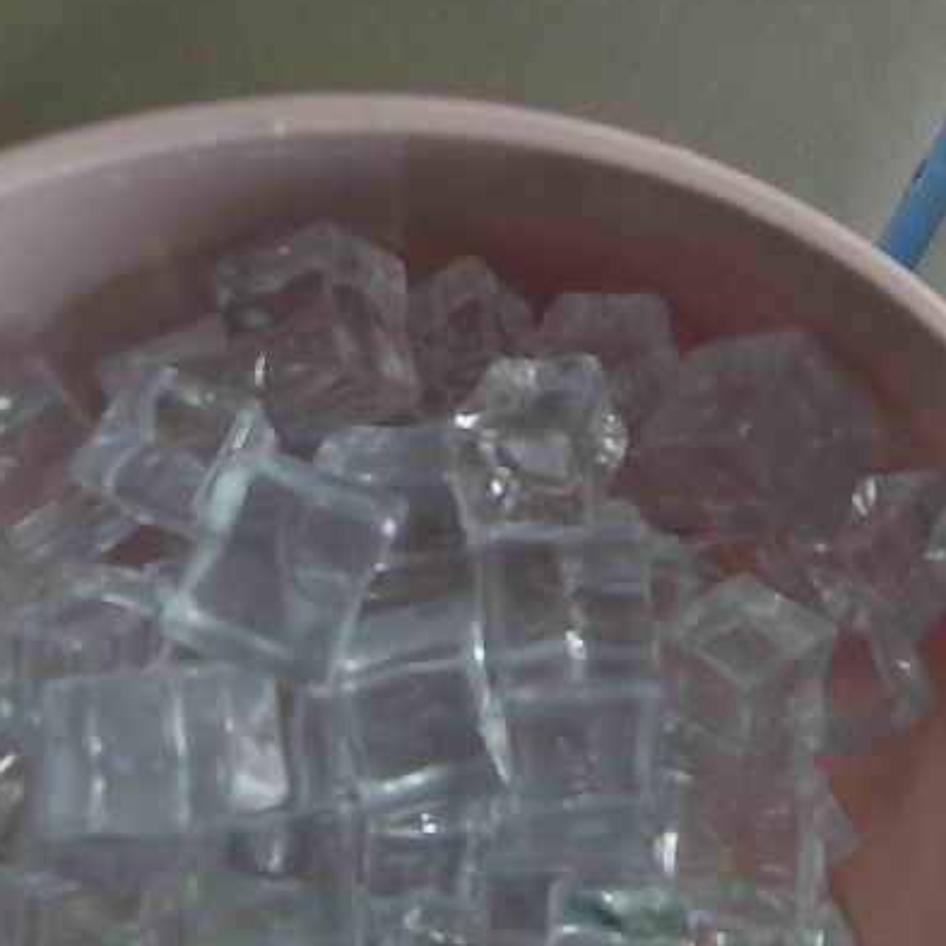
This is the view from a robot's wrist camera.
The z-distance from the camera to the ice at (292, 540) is 14.3 cm.
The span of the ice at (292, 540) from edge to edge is 2.2 cm.
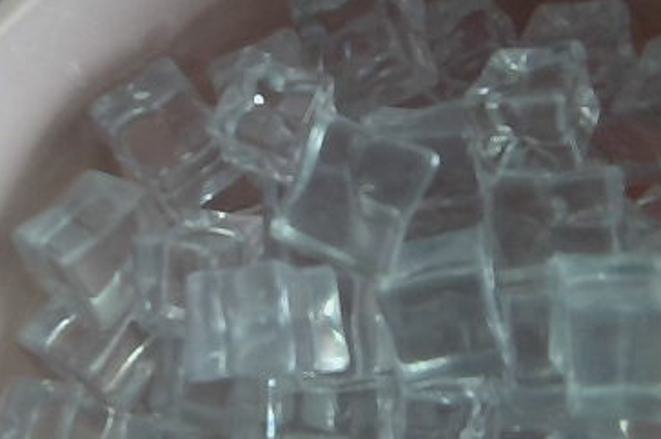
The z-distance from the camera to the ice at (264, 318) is 15.0 cm.
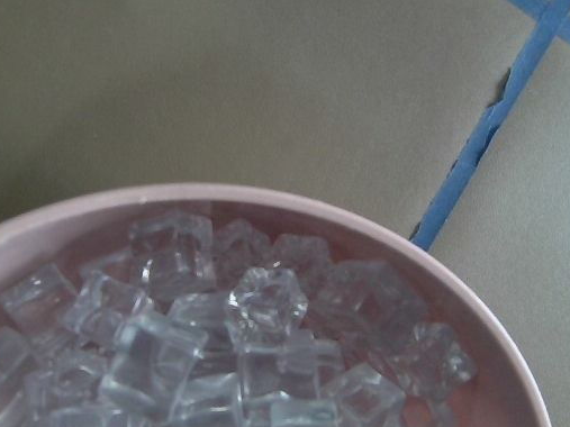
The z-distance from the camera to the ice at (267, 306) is 16.1 cm.
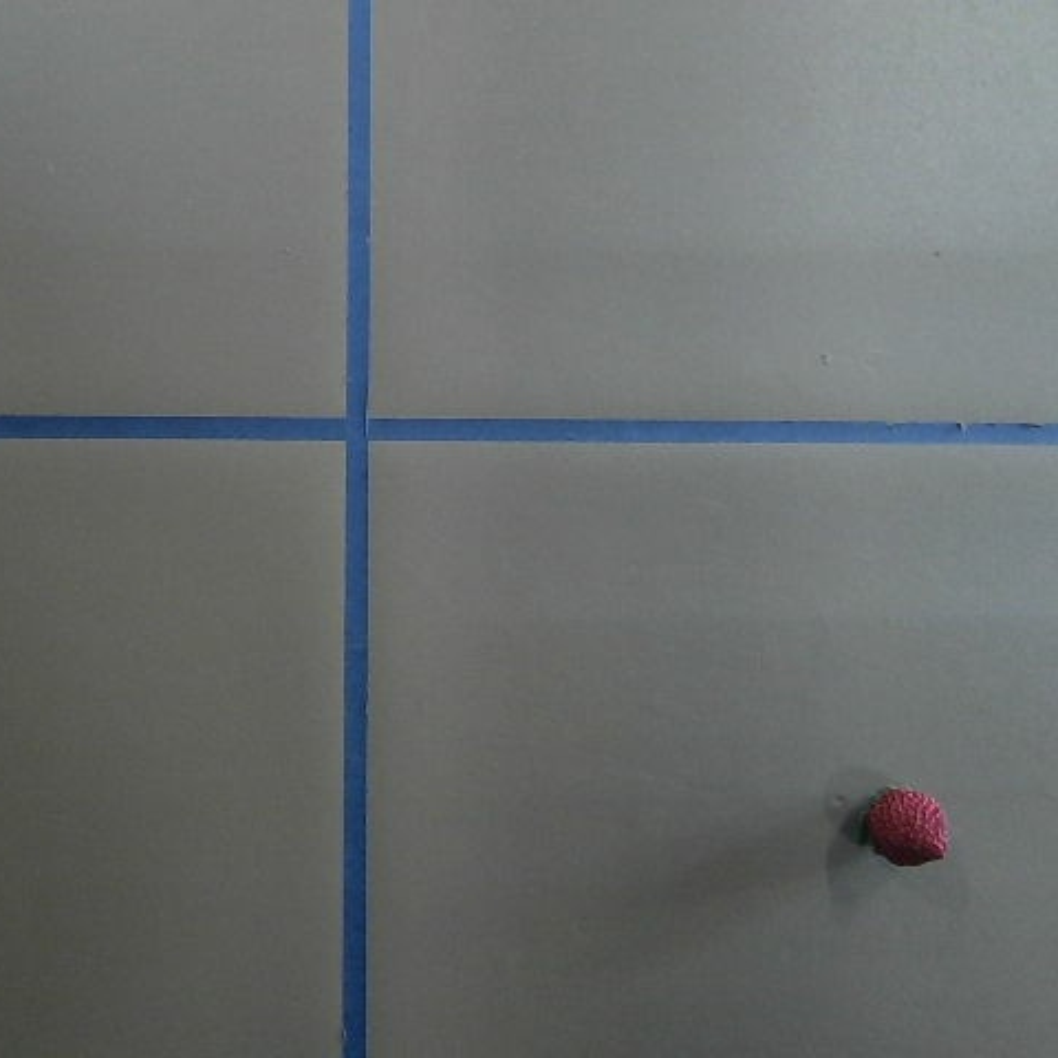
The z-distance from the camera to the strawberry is 41.2 cm.
